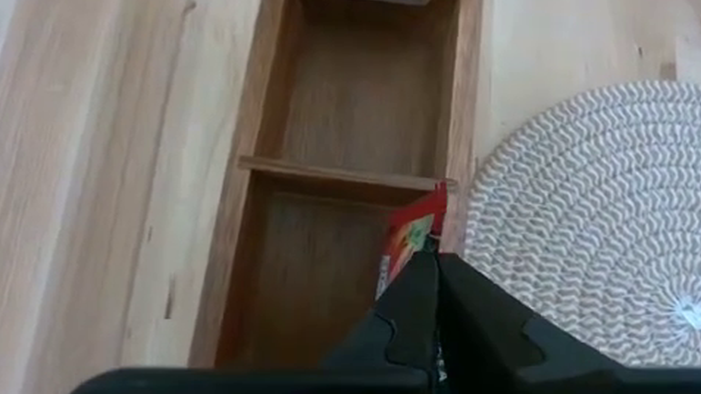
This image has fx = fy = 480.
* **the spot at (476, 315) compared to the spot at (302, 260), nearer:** The spot at (476, 315)
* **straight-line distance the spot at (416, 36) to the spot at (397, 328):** 15.7 cm
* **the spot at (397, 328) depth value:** 6.9 cm
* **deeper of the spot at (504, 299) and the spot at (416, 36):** The spot at (416, 36)
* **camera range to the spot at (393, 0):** 17.9 cm
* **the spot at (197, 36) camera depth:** 22.0 cm
